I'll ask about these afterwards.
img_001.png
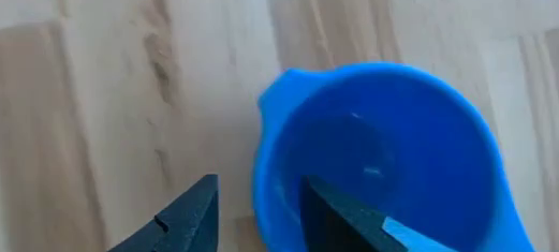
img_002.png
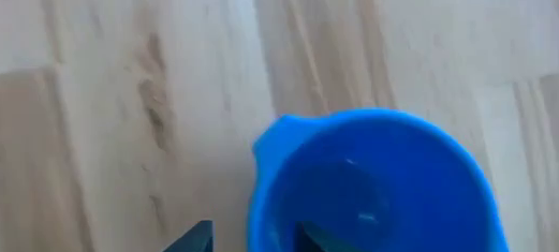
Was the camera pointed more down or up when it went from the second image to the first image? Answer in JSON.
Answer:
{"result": "down"}
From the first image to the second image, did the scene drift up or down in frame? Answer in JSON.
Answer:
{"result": "down"}
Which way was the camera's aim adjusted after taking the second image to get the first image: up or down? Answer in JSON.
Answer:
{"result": "down"}
